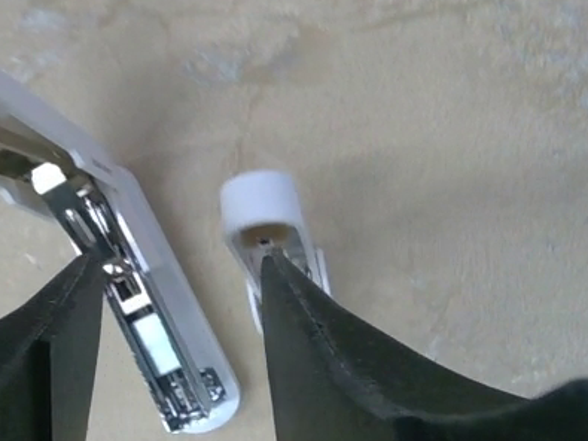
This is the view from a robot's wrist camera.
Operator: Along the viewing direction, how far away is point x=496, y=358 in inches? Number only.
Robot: 10
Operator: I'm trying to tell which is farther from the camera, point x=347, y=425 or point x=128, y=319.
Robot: point x=128, y=319
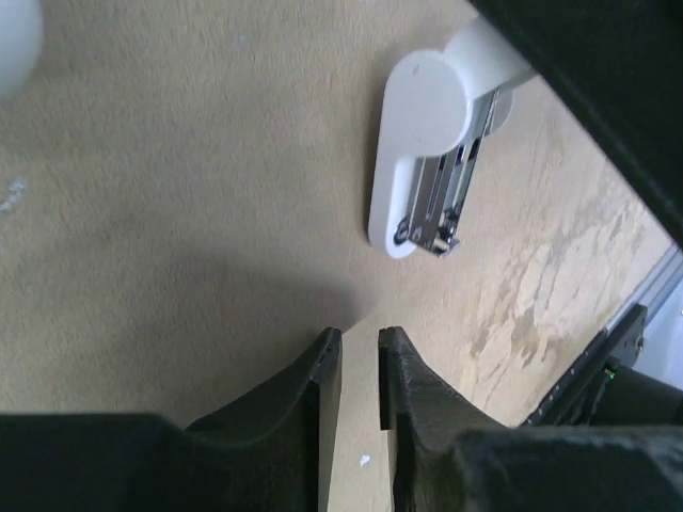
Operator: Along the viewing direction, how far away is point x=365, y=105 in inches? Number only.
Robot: 5
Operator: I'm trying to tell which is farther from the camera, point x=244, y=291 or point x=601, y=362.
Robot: point x=601, y=362
